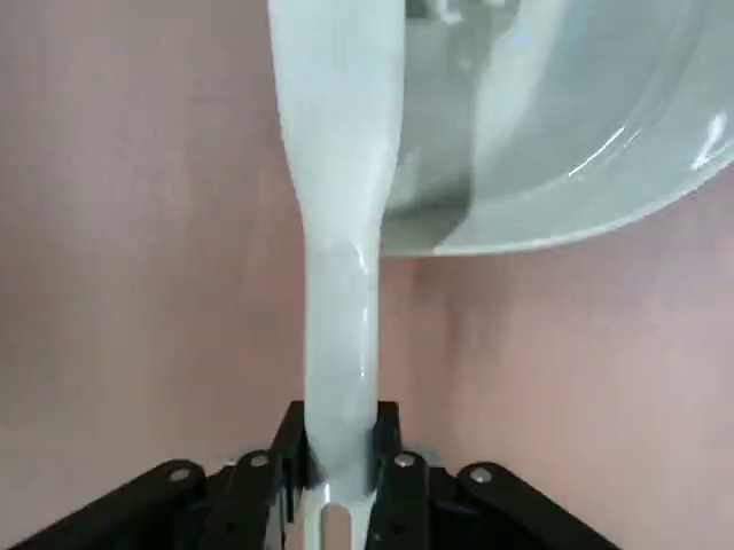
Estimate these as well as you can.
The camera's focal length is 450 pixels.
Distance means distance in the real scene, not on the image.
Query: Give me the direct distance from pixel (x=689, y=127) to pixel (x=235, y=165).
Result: 0.182 meters
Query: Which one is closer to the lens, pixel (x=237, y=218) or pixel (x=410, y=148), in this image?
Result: pixel (x=410, y=148)
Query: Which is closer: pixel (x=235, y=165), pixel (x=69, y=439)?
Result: pixel (x=235, y=165)
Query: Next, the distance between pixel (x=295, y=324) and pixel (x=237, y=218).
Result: 0.060 meters
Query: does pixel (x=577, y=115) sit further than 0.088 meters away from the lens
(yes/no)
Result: yes
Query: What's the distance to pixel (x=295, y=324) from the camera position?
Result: 0.229 meters
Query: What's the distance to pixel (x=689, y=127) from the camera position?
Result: 0.158 meters
